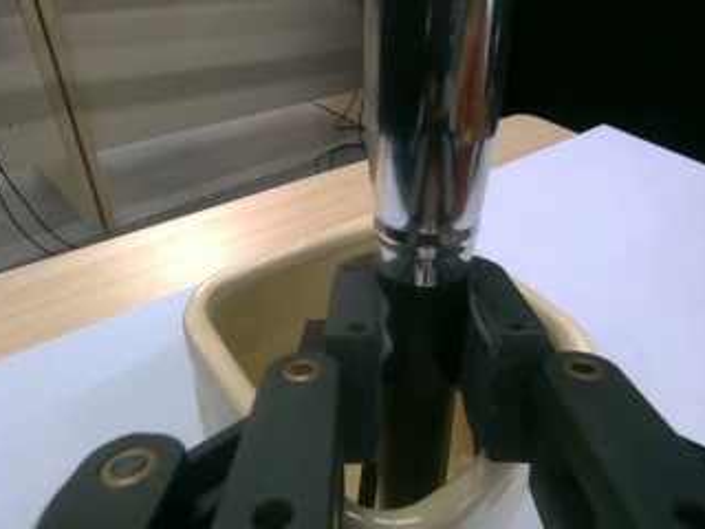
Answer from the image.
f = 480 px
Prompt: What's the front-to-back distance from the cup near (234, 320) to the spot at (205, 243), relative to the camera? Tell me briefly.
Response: The spot at (205, 243) sits 21.7 centimeters further back.

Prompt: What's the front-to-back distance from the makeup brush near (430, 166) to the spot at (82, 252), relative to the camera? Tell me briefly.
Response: The spot at (82, 252) sits 25.4 centimeters further back.

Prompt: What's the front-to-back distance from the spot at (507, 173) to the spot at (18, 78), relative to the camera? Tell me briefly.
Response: The spot at (18, 78) sits 64.1 centimeters further back.

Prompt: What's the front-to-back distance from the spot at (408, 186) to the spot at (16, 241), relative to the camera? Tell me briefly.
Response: The spot at (16, 241) sits 122.1 centimeters further back.

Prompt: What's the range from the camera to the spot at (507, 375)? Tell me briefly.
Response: Somewhere near 7.5 centimeters.

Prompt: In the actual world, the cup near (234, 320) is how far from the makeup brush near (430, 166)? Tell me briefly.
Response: That's roughly 7.5 centimeters.

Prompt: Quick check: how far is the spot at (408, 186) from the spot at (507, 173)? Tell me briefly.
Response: I'd say 37.7 centimeters.

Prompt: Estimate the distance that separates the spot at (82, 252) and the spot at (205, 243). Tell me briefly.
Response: About 8.0 centimeters.

